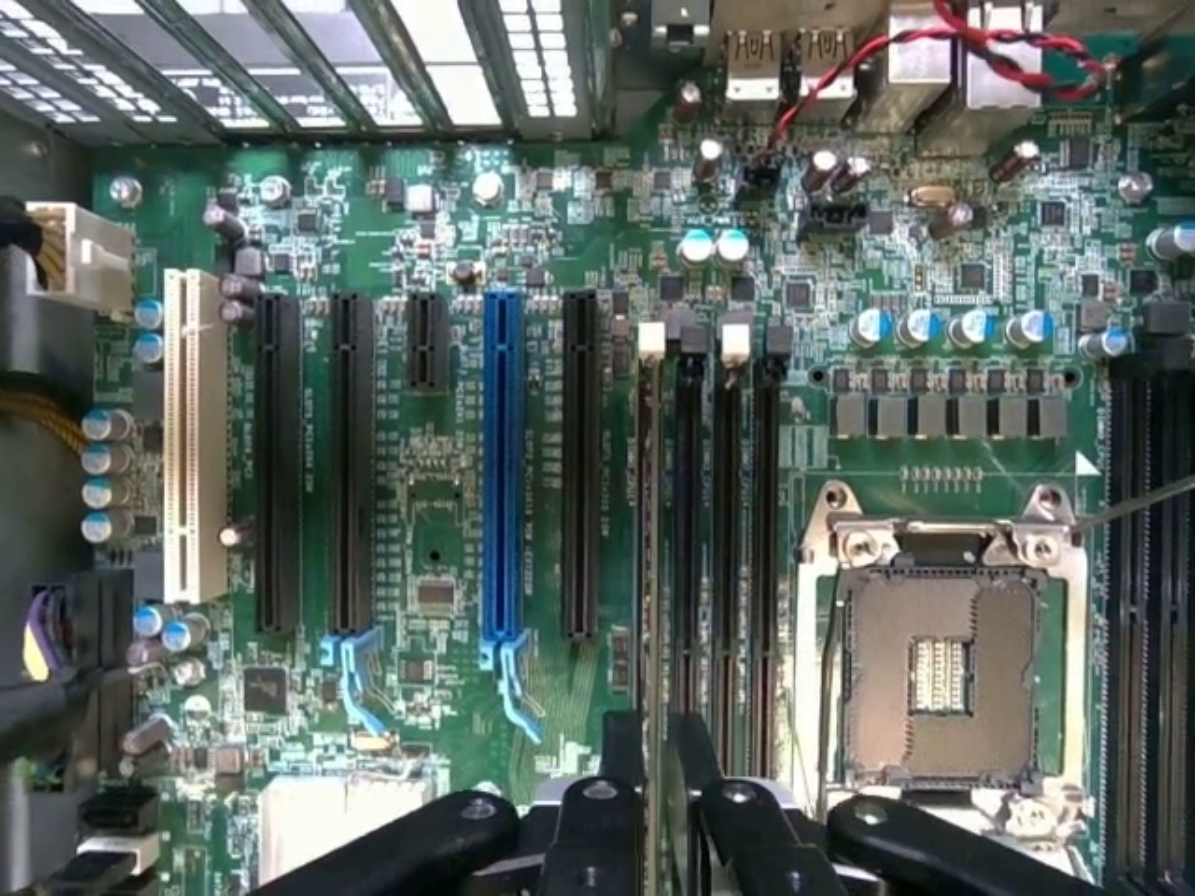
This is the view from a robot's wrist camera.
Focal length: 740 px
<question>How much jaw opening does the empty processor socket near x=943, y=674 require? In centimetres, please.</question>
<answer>5.0 cm.</answer>
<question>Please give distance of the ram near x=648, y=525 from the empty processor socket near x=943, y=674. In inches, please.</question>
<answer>3.5 in.</answer>
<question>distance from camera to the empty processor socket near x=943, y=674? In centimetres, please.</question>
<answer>19.5 cm.</answer>
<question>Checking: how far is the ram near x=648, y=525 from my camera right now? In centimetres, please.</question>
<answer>19.3 cm.</answer>
